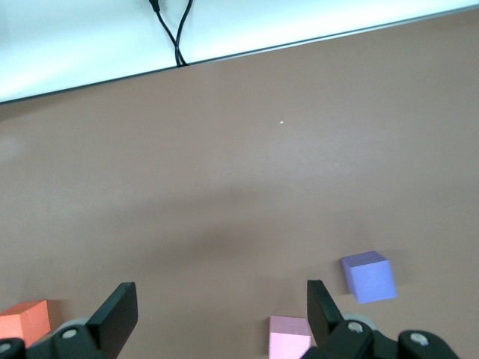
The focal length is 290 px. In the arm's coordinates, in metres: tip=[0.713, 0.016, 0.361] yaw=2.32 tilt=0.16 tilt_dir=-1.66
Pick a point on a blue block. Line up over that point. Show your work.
Blue block: pixel (368, 271)
Where the gripper would land: (256, 214)
Error right in the image ≈ 0.179 m
Error up in the image ≈ -0.083 m
Image right, in the arm's axes = (cos(yaw), sin(yaw)) = (cos(2.32), sin(2.32)) = (-0.681, 0.732)
Image up, in the arm's axes = (-sin(yaw), cos(yaw)) = (-0.732, -0.681)
Move = error right × image right + error up × image up = 0.179 × (-0.681, 0.732) + (-0.083) × (-0.732, -0.681) = (-0.061, 0.188) m
Target = tip + move = (0.713, 0.016) + (-0.061, 0.188) = (0.652, 0.204) m
Distance to move = √((-0.061)² + 0.188²) = 0.198 m
Lined up before moving (within 0.02 m)? 0.198 ≥ 0.02, so no
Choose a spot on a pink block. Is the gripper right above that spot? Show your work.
Pink block: pixel (290, 334)
Where the gripper would land: (256, 214)
Error right in the image ≈ 0.056 m
Error up in the image ≈ -0.191 m
Image right, in the arm's axes = (cos(yaw), sin(yaw)) = (cos(2.32), sin(2.32)) = (-0.681, 0.732)
Image up, in the arm's axes = (-sin(yaw), cos(yaw)) = (-0.732, -0.681)
Move = error right × image right + error up × image up = 0.056 × (-0.681, 0.732) + (-0.191) × (-0.732, -0.681) = (0.102, 0.171) m
Target = tip + move = (0.713, 0.016) + (0.102, 0.171) = (0.815, 0.187) m
Distance to move = √(0.102² + 0.171²) = 0.199 m
Lined up (within 0.02 m)? 0.199 ≥ 0.02, so no
